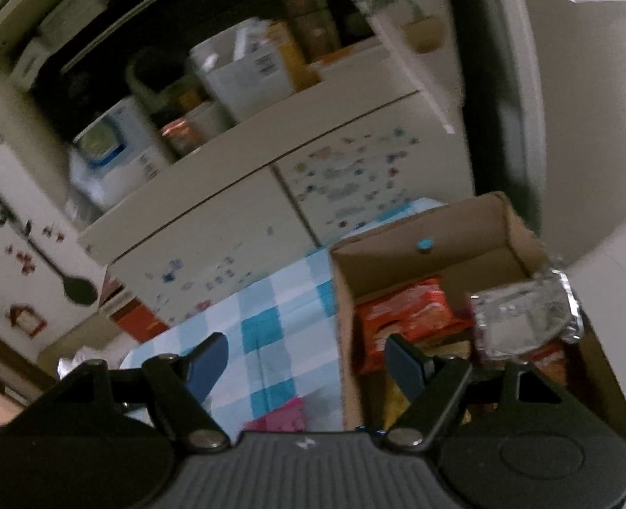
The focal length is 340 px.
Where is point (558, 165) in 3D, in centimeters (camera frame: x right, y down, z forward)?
(35.9, -13.1, 38.4)

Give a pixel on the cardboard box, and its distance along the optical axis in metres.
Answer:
[446,236], 0.327 metres

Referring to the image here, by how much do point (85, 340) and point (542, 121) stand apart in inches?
56.57

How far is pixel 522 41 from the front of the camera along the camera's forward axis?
287mm

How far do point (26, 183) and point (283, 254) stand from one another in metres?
0.832

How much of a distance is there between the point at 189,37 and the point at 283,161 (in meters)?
0.226

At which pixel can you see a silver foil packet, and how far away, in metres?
[523, 318], 0.207 metres

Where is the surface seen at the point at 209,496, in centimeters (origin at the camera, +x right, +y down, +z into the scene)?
(-1.6, 3.7, 4.0)

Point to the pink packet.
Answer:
(287,415)

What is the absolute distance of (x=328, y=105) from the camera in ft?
1.204

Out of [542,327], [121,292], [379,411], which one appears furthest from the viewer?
[121,292]

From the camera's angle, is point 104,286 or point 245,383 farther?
point 104,286

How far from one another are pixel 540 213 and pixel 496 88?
204 mm

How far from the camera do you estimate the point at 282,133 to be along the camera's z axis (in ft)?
1.222

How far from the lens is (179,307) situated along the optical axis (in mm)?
473

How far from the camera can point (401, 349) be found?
112 mm

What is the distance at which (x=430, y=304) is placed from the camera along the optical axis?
0.887ft

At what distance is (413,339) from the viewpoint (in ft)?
0.821

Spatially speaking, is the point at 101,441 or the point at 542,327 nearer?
the point at 101,441

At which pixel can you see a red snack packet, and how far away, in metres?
(405,313), 0.280 metres

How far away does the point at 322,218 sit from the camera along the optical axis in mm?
449
